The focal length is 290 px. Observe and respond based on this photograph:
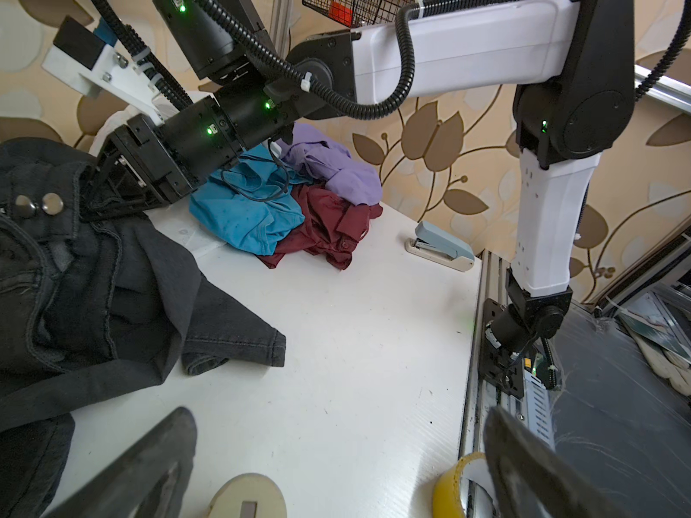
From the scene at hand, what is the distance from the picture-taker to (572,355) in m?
0.566

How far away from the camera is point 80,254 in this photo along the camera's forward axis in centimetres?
24.5

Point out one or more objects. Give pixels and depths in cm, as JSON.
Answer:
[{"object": "small white bottle", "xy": [248, 495], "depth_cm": 17.4}, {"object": "trouser leg", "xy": [39, 291], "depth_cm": 22.2}]

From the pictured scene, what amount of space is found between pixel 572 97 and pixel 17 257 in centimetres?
47.1

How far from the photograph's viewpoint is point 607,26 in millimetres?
226

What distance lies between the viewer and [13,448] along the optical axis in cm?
21.3

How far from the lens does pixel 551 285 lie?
1.290 ft

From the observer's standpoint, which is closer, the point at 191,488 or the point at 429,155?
the point at 191,488

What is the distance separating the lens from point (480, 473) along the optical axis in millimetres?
324

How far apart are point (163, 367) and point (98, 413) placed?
0.243 ft

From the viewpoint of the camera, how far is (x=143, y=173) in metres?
0.246

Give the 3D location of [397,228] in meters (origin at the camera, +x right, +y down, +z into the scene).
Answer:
(0.124, -0.069, 0.698)

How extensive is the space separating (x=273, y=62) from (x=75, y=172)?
0.186 meters

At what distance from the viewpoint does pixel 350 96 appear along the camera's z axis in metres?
0.259

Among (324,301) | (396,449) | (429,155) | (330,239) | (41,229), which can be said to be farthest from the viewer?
(429,155)

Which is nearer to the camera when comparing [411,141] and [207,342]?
[207,342]

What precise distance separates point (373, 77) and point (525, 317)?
376 millimetres

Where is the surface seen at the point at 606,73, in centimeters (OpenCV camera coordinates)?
(21.7, -14.4, 24.3)
